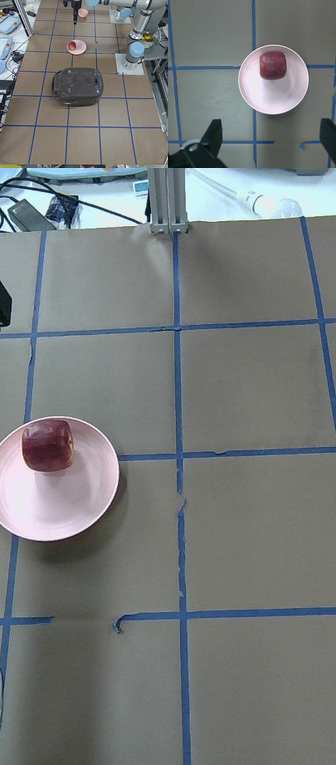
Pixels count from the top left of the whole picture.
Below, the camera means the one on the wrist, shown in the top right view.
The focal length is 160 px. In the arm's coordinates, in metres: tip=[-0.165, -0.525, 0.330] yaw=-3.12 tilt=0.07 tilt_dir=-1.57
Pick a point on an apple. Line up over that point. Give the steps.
Apple: at (273, 65)
Where the gripper would land: (265, 81)
Gap right in the image ~ 0.019 m
Gap up in the image ~ 0.049 m
Image right, in the arm's axes = (cos(yaw), sin(yaw)) = (cos(-3.12), sin(-3.12)) = (-1.000, -0.022)
Image up, in the arm's axes = (-sin(yaw), cos(yaw)) = (0.022, -1.000)
Move = gap right * image right + gap up * image up = 0.019 * (-1.000, -0.022) + 0.049 * (0.022, -1.000) = (-0.018, -0.049) m
Target = tip + move = (-0.165, -0.525) + (-0.018, -0.049) = (-0.183, -0.574) m
Length of the move = sqrt((-0.018)**2 + (-0.049)**2) = 0.052 m
Lined up before the move (within 0.02 m)? 0.052 >= 0.02, so no
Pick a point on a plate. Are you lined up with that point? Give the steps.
Plate: at (273, 98)
Where the gripper would land: (265, 81)
Gap right in the image ~ 0.025 m
Gap up in the image ~ -0.052 m
Image right, in the arm's axes = (cos(yaw), sin(yaw)) = (cos(-3.12), sin(-3.12)) = (-1.000, -0.022)
Image up, in the arm's axes = (-sin(yaw), cos(yaw)) = (0.022, -1.000)
Move = gap right * image right + gap up * image up = 0.025 * (-1.000, -0.022) + (-0.052) * (0.022, -1.000) = (-0.026, 0.051) m
Target = tip + move = (-0.165, -0.525) + (-0.026, 0.051) = (-0.191, -0.474) m
Length of the move = sqrt((-0.026)**2 + 0.051**2) = 0.057 m
Lined up (within 0.02 m)? 0.057 >= 0.02, so no
